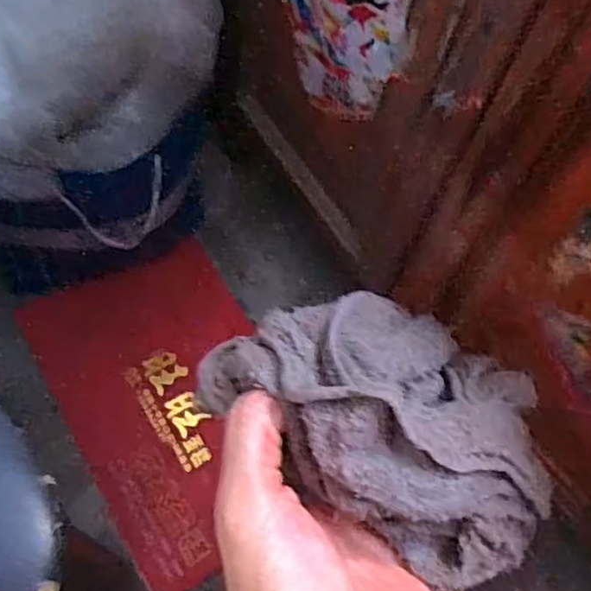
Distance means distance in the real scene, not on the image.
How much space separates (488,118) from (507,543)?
0.923 ft

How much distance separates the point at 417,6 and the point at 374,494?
0.351m

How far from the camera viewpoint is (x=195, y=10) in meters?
0.530

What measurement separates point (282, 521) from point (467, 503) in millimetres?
73

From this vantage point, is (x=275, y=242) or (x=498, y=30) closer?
(x=498, y=30)

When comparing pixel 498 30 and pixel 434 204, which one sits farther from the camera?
pixel 434 204

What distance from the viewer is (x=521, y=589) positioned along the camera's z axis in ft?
2.469

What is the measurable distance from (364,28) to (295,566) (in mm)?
427

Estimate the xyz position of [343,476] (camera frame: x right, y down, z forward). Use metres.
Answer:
(0.016, 0.062, 0.239)

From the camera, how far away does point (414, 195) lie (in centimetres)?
57.9

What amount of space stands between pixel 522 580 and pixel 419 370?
1.946 ft

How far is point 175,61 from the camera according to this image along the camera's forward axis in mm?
555

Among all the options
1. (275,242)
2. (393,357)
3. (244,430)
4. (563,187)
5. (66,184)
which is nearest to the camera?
(244,430)

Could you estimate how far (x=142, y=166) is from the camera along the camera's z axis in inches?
25.32

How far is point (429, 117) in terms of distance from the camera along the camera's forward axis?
50.4 centimetres

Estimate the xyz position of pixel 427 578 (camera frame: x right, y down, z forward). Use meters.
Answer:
(0.051, 0.111, 0.275)

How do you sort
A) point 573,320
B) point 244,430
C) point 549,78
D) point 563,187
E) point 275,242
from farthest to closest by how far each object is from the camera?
point 275,242 → point 573,320 → point 563,187 → point 549,78 → point 244,430

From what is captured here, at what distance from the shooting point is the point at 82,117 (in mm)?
559

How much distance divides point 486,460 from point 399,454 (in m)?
0.037

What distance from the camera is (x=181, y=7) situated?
0.517 m

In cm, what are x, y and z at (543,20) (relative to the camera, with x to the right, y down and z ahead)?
(13.6, -15.3, 38.4)

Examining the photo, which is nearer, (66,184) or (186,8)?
(186,8)

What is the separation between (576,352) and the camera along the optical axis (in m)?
0.526
